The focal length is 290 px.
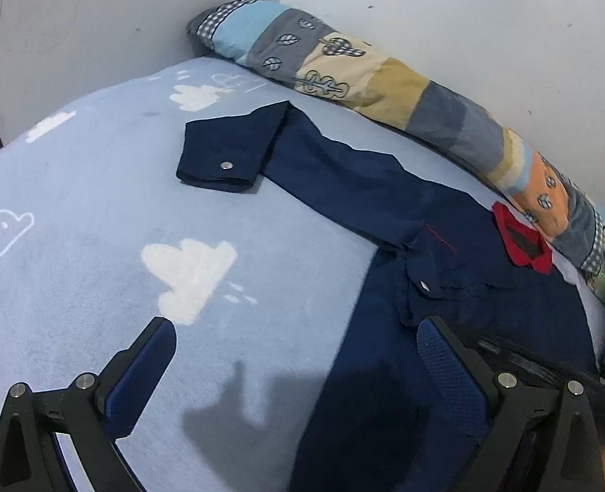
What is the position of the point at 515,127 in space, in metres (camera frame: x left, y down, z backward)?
(-0.791, -0.427, -0.771)

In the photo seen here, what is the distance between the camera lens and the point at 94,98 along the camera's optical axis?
38.1cm

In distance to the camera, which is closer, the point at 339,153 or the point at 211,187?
the point at 211,187

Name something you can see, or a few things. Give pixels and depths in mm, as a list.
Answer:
- light blue cloud-print sheet (101, 257): 217 mm
- red collar (522, 241): 415 mm
- patchwork bolster (403, 85): 493 mm

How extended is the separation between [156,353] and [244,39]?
2.222ft

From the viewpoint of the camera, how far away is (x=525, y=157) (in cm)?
46.5

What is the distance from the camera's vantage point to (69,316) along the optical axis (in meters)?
0.173

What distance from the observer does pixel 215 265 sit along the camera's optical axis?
9.91 inches

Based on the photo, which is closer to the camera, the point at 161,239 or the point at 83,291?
the point at 83,291

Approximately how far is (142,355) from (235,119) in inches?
14.70

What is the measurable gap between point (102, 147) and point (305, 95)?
42.8cm

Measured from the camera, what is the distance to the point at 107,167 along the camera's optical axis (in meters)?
0.287

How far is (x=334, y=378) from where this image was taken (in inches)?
8.00

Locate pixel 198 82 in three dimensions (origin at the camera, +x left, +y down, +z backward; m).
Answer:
(0.215, -0.338, -0.494)

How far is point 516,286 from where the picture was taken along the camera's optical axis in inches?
13.35

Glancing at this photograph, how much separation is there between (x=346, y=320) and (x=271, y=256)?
93 mm

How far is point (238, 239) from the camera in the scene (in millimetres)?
277

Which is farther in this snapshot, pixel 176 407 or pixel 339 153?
pixel 339 153
